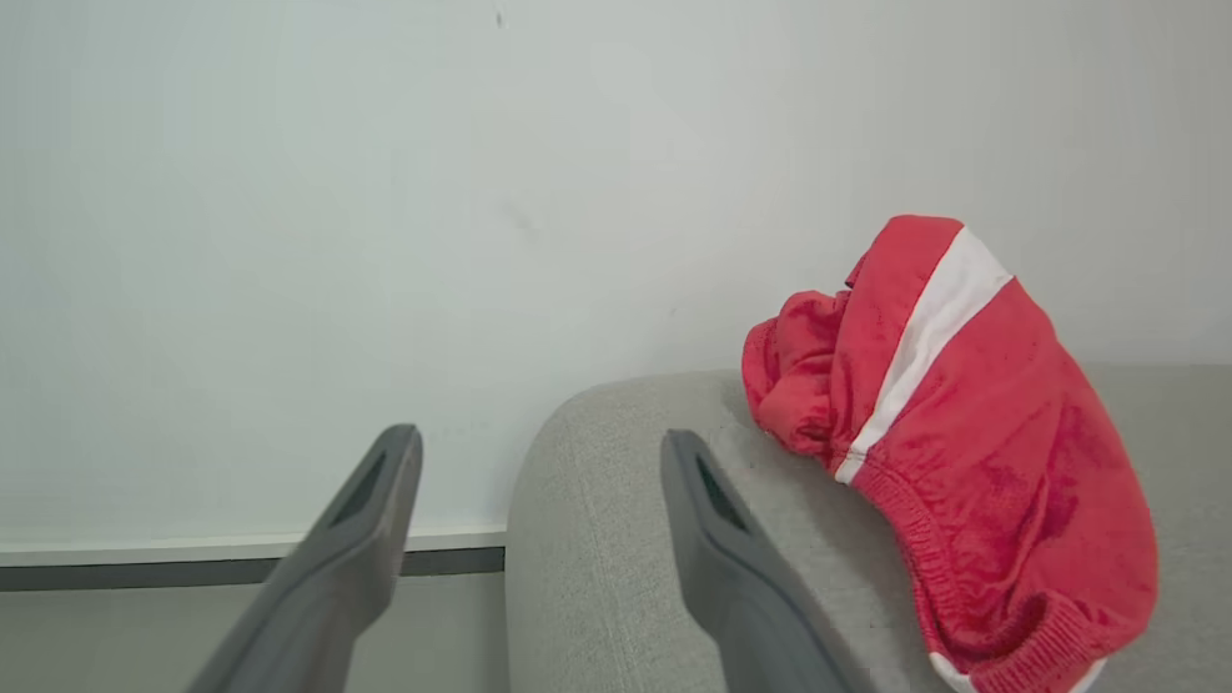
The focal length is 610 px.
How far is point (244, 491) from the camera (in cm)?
66.8
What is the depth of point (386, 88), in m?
0.49
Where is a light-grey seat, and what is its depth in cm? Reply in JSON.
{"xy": [1188, 683], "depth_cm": 22.1}
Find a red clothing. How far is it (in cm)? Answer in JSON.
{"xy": [956, 457], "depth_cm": 26.5}
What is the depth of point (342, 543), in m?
0.08
